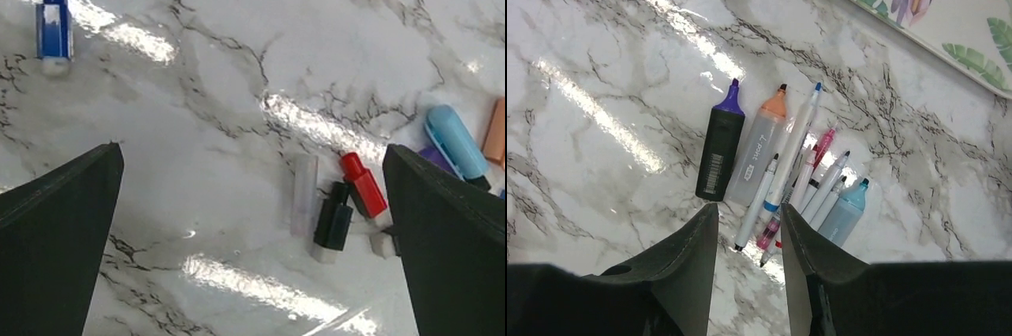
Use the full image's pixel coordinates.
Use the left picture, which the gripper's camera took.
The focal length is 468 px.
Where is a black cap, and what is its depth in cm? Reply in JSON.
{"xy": [334, 216], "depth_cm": 23.5}
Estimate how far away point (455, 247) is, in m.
0.094
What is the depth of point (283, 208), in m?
0.238
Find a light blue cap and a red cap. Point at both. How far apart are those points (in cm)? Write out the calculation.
Light blue cap: at (456, 143), depth: about 24.9 cm
Red cap: at (365, 183), depth: about 23.9 cm
Difference across the image: about 5.5 cm
Depth difference = 24.9 - 23.9 = 1.0 cm
Distance = sqrt(difference across the image^2 + depth difference^2) = sqrt(5.5^2 + 1.0^2) = 5.6 cm
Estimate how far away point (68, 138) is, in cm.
20.7
